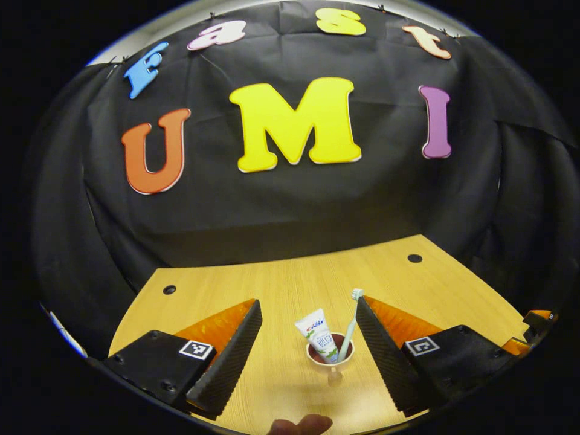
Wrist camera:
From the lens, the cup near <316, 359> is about 0.22 m away.
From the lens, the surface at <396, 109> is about 0.44 m away.
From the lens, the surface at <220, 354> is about 0.07 m away.
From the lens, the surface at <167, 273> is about 0.58 m away.
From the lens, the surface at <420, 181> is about 0.53 m away.
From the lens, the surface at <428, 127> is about 0.44 m away.
